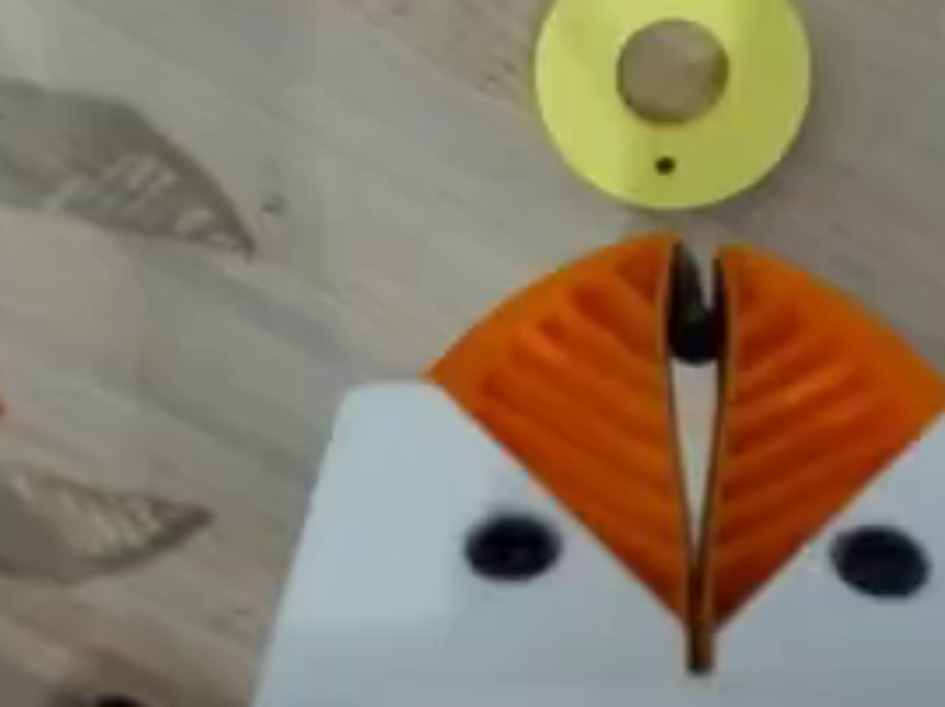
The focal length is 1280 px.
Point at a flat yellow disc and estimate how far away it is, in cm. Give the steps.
Position in the image: (670, 71)
Edges: (537, 73), (806, 73)
Apparent size = 806 − 537 = 269 px
True size ≈ 8.7 cm
Depth = focal length × true size / apparent size = 1280 × 8.7 / 269 = 41.4 cm
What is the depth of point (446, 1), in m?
0.42
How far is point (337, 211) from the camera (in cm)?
43.7
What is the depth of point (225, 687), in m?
0.48
